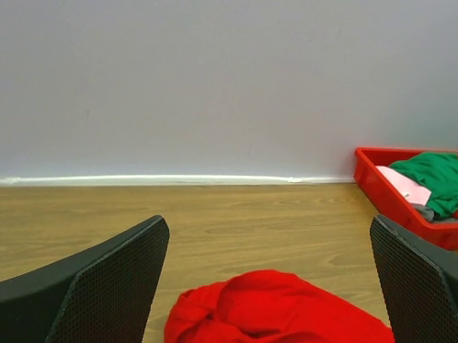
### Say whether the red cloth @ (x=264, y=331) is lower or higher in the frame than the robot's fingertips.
lower

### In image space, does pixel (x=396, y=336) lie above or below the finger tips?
below

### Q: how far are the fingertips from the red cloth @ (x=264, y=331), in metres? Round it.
0.34 metres

